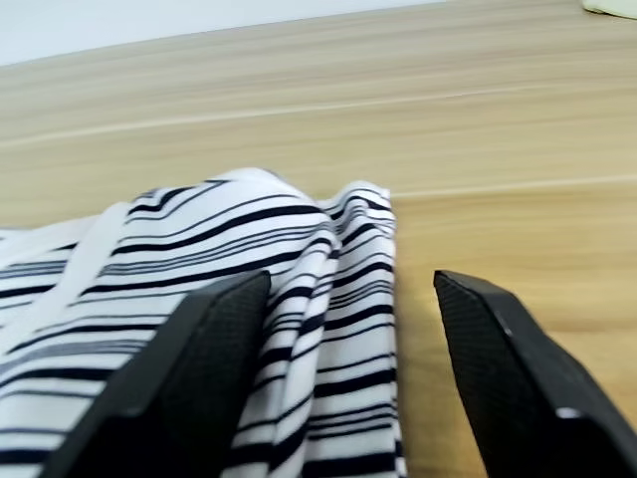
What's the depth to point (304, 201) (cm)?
~12.6 centimeters
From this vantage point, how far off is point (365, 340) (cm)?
~9.0 centimeters
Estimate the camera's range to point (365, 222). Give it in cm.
~12.2 centimeters
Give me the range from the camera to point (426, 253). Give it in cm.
~11.8 centimeters
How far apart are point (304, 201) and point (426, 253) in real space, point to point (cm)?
~5.4 centimeters
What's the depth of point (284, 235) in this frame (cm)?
~11.5 centimeters
